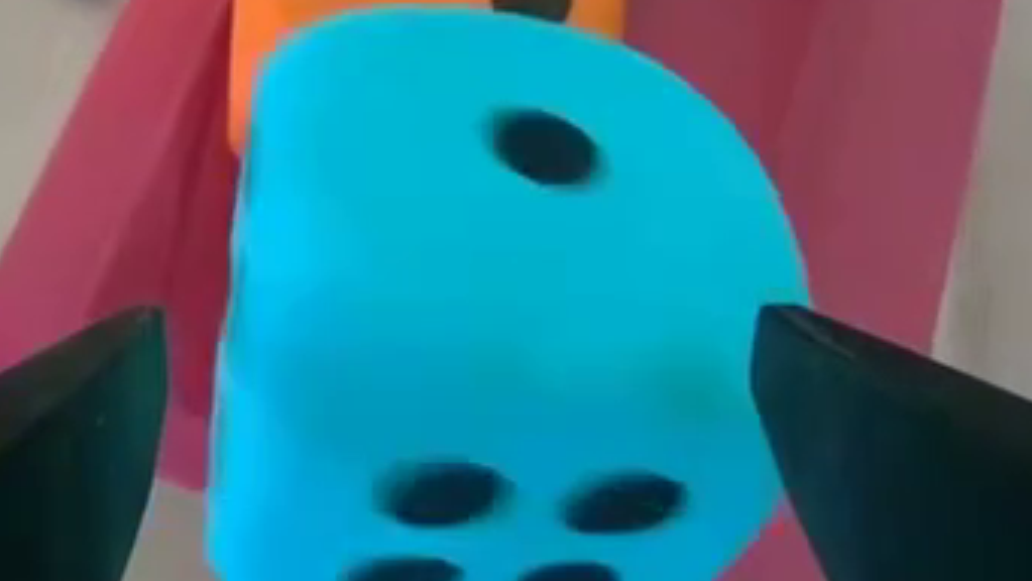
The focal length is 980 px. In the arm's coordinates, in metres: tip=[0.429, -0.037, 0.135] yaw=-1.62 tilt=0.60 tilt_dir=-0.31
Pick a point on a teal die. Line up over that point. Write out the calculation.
Teal die: at (516, 246)
Where the gripper would land: (447, 346)
Error right in the picture ≈ 0.010 m
Error up in the picture ≈ 0.014 m
Picture right, in the arm's axes = (cos(yaw), sin(yaw)) = (cos(-1.62), sin(-1.62)) = (-0.049, -0.999)
Picture up, in the arm's axes = (-sin(yaw), cos(yaw)) = (0.999, -0.049)
Move = error right * picture right + error up * picture up = 0.010 * (-0.049, -0.999) + 0.014 * (0.999, -0.049) = (0.013, -0.011) m
New position = tip + move = (0.429, -0.037) + (0.013, -0.011) = (0.442, -0.048) m
Distance to move = sqrt(0.013^2 + (-0.011)^2) = 0.017 m
Lined up before moving (within 0.02 m)? 0.017 < 0.02, so yes
